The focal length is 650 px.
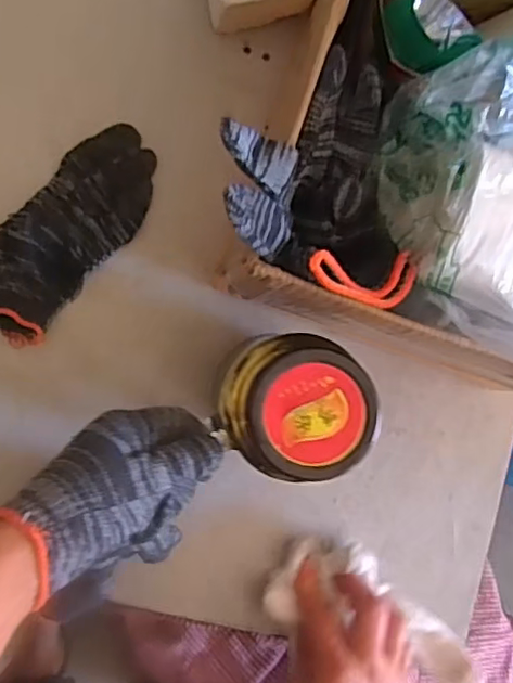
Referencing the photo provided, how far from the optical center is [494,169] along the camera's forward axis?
12.06 inches

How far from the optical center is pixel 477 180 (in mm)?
309

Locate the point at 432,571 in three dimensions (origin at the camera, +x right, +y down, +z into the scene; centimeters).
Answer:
(13.2, 17.6, 51.4)

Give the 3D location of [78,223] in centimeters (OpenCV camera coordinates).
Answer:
(-12.8, -8.4, 45.6)

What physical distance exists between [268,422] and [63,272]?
0.665ft

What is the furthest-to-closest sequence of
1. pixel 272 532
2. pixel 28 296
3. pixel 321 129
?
pixel 272 532 → pixel 28 296 → pixel 321 129

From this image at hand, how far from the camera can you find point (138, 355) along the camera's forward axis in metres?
0.479

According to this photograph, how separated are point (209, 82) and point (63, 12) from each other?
117 mm

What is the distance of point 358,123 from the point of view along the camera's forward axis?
348 millimetres

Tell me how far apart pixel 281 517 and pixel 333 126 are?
292 millimetres

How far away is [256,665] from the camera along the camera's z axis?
0.518 metres

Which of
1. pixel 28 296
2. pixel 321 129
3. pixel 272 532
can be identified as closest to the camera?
pixel 321 129

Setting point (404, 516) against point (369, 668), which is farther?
point (404, 516)

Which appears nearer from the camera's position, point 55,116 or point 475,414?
point 55,116

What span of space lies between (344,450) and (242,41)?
31.3cm

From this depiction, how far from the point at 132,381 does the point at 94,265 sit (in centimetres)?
9.0

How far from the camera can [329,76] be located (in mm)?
332

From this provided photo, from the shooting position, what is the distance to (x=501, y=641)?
2.034ft

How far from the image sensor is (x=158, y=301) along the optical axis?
18.91 inches

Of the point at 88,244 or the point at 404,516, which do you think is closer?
the point at 88,244

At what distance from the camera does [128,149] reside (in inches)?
18.35

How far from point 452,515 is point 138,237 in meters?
0.318

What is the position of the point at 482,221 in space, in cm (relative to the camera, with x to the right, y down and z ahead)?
(10.3, -5.5, 31.4)
